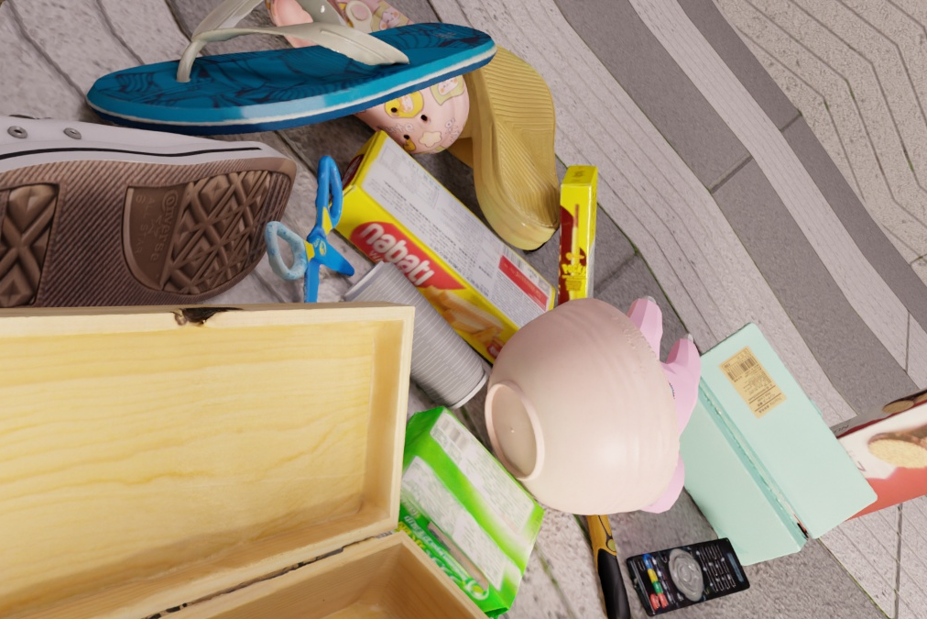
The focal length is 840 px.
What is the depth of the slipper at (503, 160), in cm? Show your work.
Edges: (502, 46), (512, 246)
Physical span parallel to the image plane ≈ 18.2 cm
Apparent span = √((512 - 502)² + (246 - 46)²) = 200 px
Distance = focal length × physical span / apparent span = 840 × 18.2 / 200 = 76.4 cm
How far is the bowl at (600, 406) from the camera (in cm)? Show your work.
Edges: (586, 298), (586, 515)
Physical span parallel to the image plane ≈ 14.5 cm
Apparent span = 515 - 298 = 217 px
Distance = focal length × physical span / apparent span = 840 × 14.5 / 217 = 56.1 cm
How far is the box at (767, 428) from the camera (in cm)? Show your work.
Edges: (703, 355), (826, 534)
Physical span parallel to the image plane ≈ 19.0 cm
Apparent span = √((826 - 703)² + (534 - 355)²) = 217 px
Distance = focal length × physical span / apparent span = 840 × 19.0 / 217 = 73.5 cm
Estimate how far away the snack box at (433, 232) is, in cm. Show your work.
Edges: (345, 168), (521, 327)
Physical span parallel to the image plane ≈ 18.3 cm
Apparent span = √((521 - 345)² + (327 - 168)²) = 237 px
Distance = focal length × physical span / apparent span = 840 × 18.3 / 237 = 64.9 cm
